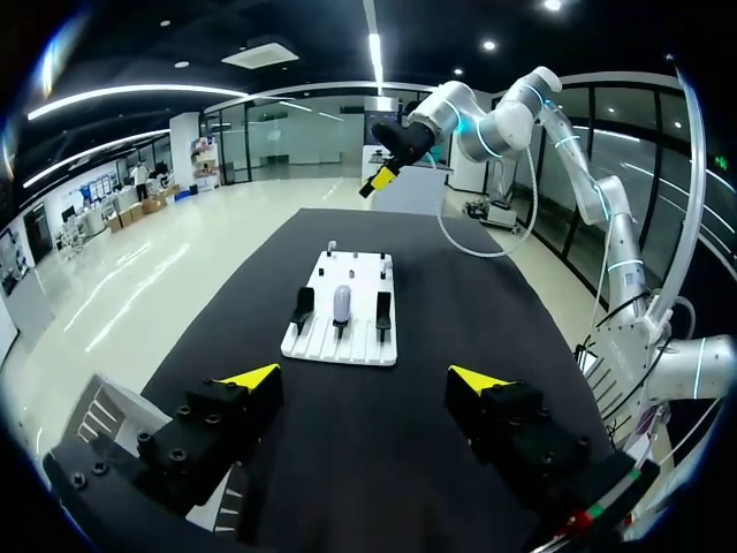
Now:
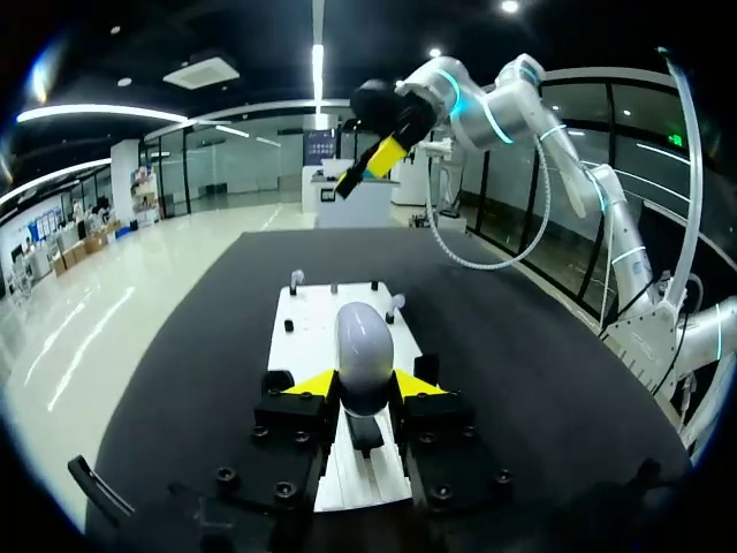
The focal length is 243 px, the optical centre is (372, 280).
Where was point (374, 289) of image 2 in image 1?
[382, 258]
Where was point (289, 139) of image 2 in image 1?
[351, 117]
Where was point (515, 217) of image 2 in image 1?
[567, 215]
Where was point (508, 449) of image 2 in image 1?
[423, 362]
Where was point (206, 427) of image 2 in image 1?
[262, 319]
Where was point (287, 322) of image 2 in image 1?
[320, 269]
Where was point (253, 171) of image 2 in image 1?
[315, 145]
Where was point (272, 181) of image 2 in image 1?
[334, 155]
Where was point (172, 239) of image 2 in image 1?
[230, 204]
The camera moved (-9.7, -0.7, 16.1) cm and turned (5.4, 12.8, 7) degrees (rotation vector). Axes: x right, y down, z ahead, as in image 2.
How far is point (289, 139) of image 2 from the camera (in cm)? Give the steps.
Match in image 1: (351, 117)
Lens distortion: too large to triangulate
Estimated depth ≈ 396.2 cm
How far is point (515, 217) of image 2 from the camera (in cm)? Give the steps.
Match in image 1: (567, 215)
Lens distortion: too large to triangulate
Estimated depth ≈ 250.9 cm
